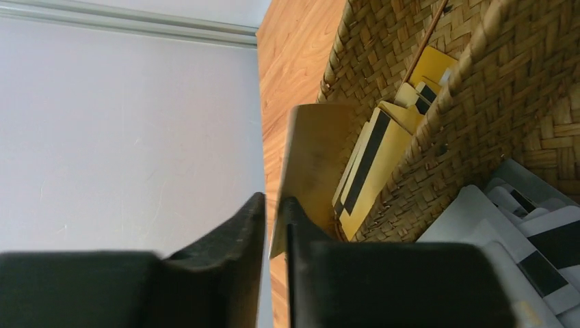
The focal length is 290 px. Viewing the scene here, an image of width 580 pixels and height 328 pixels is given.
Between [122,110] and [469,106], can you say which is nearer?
[469,106]

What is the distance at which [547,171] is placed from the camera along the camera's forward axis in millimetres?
119

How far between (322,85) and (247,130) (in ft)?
1.347

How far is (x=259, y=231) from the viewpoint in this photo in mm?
116

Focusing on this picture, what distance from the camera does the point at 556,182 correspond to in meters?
0.116

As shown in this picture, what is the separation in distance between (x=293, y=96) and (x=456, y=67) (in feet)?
0.987

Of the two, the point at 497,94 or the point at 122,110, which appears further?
the point at 122,110

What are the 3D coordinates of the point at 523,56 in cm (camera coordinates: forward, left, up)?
(9.2, -7.5, 3.4)

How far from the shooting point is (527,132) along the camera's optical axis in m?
0.122

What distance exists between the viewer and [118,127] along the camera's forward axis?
50.2 cm

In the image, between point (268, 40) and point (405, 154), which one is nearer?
point (405, 154)

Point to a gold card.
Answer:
(311, 157)

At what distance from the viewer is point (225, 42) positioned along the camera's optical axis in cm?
57.8

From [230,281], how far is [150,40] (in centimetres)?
58.8

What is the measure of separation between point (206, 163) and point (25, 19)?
37.3 centimetres

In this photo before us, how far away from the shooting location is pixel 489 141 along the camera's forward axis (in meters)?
0.119

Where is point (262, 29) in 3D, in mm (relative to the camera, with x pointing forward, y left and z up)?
(506, 42, 231)

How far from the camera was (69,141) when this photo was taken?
18.73 inches
